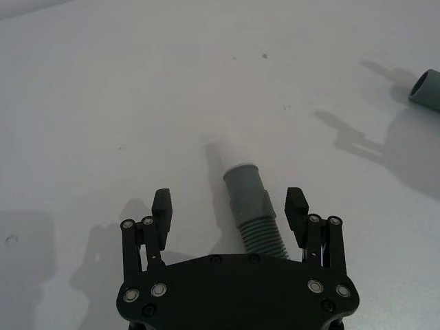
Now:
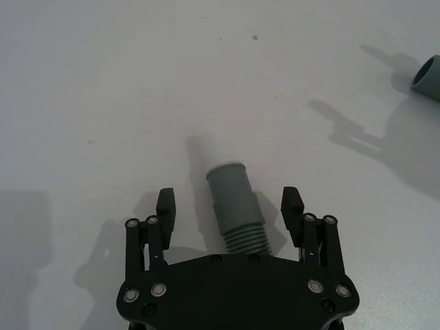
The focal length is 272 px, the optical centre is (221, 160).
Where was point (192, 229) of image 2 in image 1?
[211, 225]
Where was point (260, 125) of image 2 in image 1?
[271, 133]
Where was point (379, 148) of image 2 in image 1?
[380, 153]
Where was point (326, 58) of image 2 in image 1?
[330, 73]
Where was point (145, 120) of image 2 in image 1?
[167, 129]
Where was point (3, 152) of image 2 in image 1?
[44, 157]
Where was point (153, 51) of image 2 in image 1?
[174, 69]
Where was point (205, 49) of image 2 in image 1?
[220, 66]
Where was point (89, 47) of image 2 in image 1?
[118, 66]
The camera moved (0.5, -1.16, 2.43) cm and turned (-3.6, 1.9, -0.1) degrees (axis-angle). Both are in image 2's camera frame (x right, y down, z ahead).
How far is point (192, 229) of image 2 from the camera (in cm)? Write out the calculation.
Same point in image 1: (211, 225)
Lens distortion: small
With the camera's turn undone = (211, 225) rotated by (3.6, -1.9, 0.1) degrees = (202, 207)
Parallax in y = 207 − 229 = -22 px
Pixels from centre = 207 − 160 = 47 px
Depth = (focal length × move down − pixels from centre × move ahead) / parallax = (272 × (-1.16) − 47 × 2.43) / (-22) = (-315.52 − 114.21) / (-22) = -429.73 / (-22) = 19.5 cm
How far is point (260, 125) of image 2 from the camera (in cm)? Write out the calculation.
Same point in image 1: (271, 133)
Lens distortion: small
With the camera's turn undone = (271, 133) rotated by (3.6, -1.9, 0.1) degrees = (262, 116)
Parallax in y = 116 − 125 = -9 px, too small to triangulate
Depth ≈ 22.8 cm
